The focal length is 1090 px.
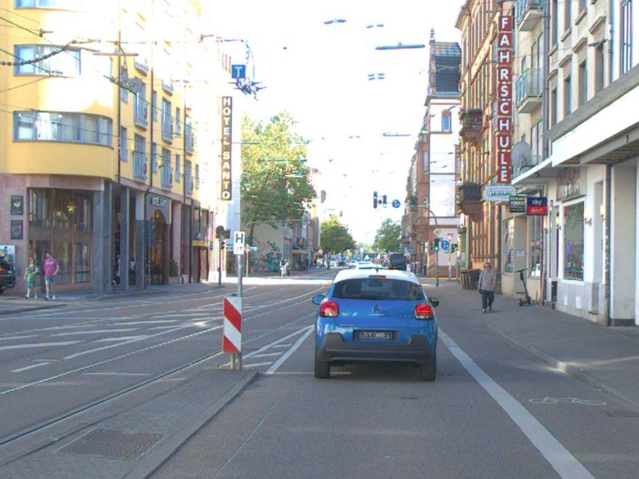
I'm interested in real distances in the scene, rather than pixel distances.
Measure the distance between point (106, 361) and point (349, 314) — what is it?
17.2 ft

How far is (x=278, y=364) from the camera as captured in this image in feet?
55.7

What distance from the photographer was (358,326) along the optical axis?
14.3 m

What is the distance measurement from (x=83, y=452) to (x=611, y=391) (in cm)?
746

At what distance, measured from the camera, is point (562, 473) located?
318 inches

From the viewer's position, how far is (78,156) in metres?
48.6

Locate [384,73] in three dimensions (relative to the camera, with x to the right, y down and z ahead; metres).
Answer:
(1.54, -3.75, 25.98)

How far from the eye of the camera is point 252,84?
26.2m

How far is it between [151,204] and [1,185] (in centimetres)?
1271

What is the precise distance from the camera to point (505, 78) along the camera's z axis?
144 ft

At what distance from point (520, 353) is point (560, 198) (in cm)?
1321

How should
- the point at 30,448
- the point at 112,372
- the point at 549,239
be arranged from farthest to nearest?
the point at 549,239 → the point at 112,372 → the point at 30,448

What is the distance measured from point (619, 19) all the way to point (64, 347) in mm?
14245

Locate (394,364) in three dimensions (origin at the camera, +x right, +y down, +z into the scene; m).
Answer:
(1.03, 1.63, 14.90)

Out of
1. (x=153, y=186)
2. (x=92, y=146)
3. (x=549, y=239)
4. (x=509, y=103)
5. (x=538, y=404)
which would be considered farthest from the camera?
(x=153, y=186)

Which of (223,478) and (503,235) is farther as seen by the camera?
(503,235)

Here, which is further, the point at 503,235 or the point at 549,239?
the point at 503,235

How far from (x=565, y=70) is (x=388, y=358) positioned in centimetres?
2040

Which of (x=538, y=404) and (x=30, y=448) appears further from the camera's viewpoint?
(x=538, y=404)

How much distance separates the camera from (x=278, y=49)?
37520 millimetres

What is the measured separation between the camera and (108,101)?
1969 inches

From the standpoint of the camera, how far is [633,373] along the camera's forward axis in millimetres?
14991

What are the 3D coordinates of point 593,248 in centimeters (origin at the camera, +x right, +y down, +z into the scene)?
(711, 23, 2791)
